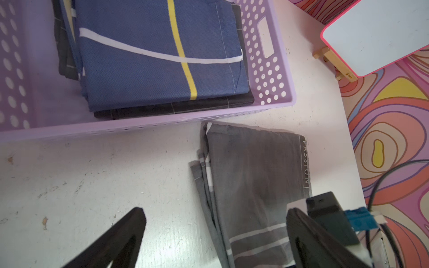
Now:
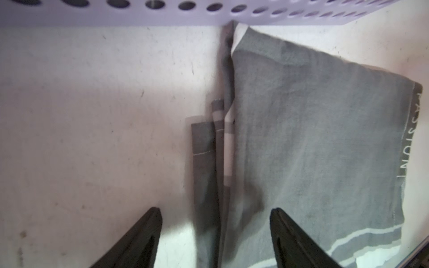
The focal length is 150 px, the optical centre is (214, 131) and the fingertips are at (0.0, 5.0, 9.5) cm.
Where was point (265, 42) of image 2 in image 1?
[219, 127]
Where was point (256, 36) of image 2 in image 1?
[215, 125]
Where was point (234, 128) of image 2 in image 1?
[210, 164]
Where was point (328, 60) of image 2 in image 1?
[248, 130]
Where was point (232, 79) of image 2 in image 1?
[207, 144]
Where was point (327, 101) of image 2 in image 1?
[251, 149]
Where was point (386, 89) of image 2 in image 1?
[283, 140]
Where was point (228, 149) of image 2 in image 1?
[209, 174]
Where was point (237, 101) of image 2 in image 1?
[210, 153]
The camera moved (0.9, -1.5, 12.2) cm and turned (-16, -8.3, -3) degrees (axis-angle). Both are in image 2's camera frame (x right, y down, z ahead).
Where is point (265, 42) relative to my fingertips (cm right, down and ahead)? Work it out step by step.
In image 1: (219, 127)
Lens distortion: small, but non-square pixels can throw off triangulation
Depth: about 9.7 cm
Right of the camera: about 3.3 cm
Down from the camera: about -5.4 cm
Offset = (right, down, depth) - fingertips = (3.3, -5.4, 9.7) - (0.0, 5.0, 9.5) = (3.3, -10.4, 0.2) cm
Between the fingers? no
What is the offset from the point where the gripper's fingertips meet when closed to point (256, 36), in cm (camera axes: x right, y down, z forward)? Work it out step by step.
In image 1: (215, 125)
Lens distortion: small, but non-square pixels can throw off triangulation
Depth: about 9.5 cm
Right of the camera: about 2.7 cm
Down from the camera: about -5.7 cm
Offset = (right, down, depth) - fingertips = (2.7, -5.7, 9.5) - (0.0, 5.0, 9.5) = (2.7, -10.7, 0.0) cm
Between the fingers? no
